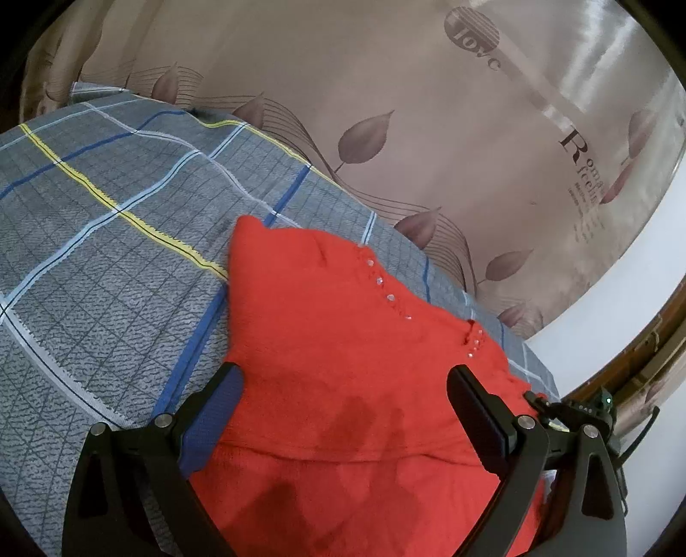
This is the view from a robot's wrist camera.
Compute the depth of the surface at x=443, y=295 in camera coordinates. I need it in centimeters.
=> The camera is 35.6 centimeters from the surface at x=443, y=295.
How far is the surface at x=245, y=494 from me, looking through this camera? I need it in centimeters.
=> The surface at x=245, y=494 sits about 8.1 centimeters away.
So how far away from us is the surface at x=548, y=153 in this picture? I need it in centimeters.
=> 23.9 centimeters.
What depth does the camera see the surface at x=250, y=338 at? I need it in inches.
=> Approximately 5.0 inches.
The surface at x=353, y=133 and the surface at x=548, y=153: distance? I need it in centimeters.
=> Close to 27.0 centimeters.
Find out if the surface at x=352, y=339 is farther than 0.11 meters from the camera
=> yes
